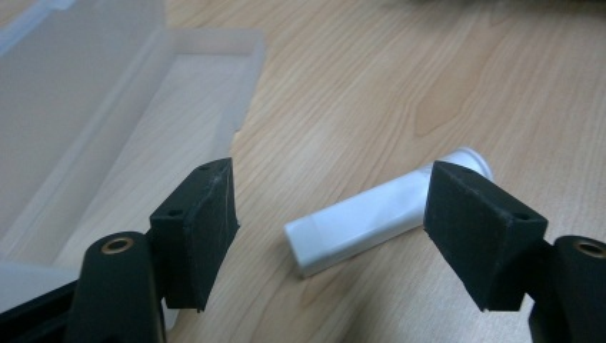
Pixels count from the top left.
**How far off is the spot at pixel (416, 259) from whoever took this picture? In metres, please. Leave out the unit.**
0.136

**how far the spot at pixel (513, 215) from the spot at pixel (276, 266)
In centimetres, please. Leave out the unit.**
9.8

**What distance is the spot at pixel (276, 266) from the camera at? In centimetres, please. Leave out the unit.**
13.9

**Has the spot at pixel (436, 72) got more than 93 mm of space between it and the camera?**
Yes

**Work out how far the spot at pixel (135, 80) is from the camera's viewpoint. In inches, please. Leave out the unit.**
7.7

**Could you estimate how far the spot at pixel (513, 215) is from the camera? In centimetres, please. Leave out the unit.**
6.7

